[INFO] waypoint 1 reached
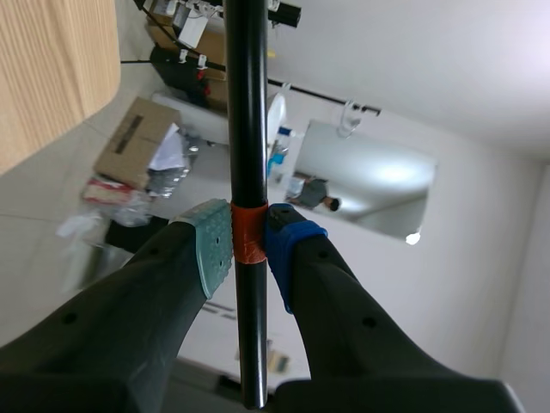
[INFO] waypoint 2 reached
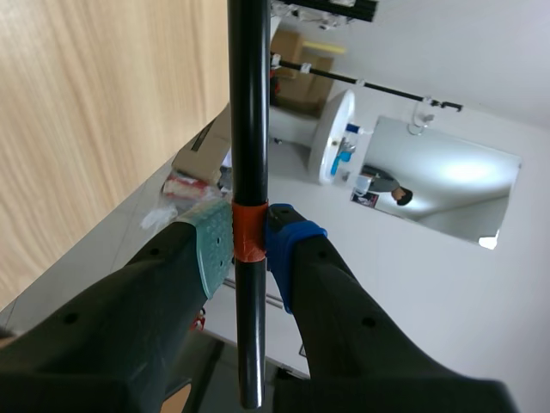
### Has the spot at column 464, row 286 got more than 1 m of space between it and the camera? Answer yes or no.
Yes.

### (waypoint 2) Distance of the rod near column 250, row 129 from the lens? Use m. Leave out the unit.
0.11

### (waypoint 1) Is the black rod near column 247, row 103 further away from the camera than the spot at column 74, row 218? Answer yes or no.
No.

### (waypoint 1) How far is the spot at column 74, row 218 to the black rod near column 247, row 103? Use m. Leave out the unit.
1.81

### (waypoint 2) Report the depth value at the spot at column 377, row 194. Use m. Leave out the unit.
2.21

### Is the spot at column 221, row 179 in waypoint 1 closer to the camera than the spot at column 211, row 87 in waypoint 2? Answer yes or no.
No.

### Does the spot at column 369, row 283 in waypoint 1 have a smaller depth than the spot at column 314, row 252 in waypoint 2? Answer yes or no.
No.

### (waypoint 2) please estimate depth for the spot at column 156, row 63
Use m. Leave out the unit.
0.29

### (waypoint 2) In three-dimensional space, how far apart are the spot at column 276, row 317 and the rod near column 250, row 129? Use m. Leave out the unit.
2.53

